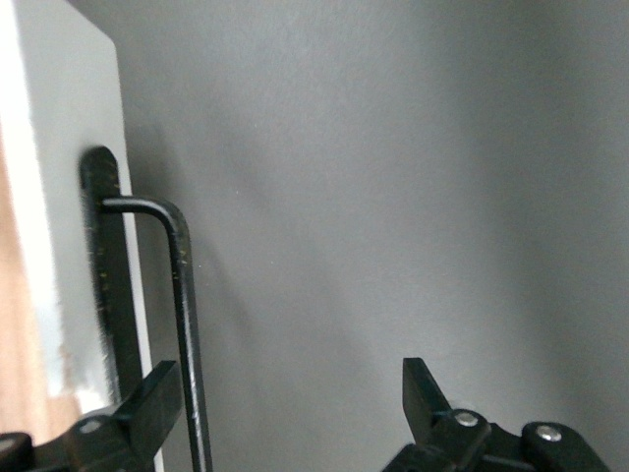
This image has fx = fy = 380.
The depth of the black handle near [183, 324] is 18 centimeters.
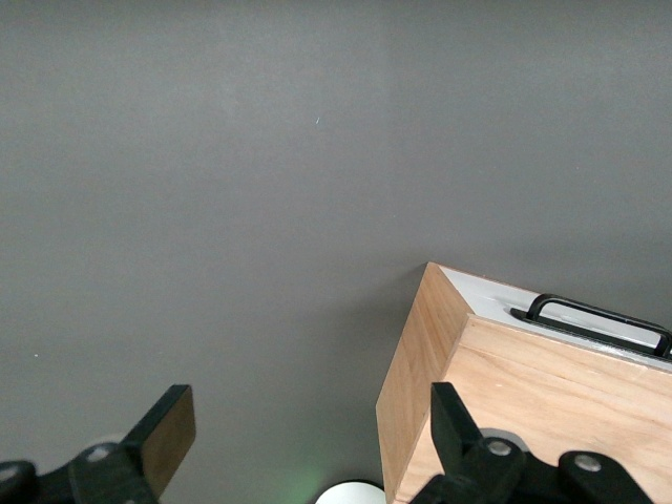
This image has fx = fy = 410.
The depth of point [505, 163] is 56 centimeters.
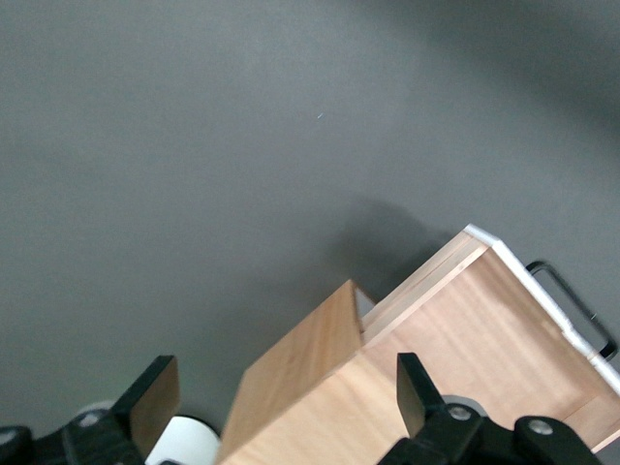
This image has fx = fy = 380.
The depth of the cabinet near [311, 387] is 43 centimeters.
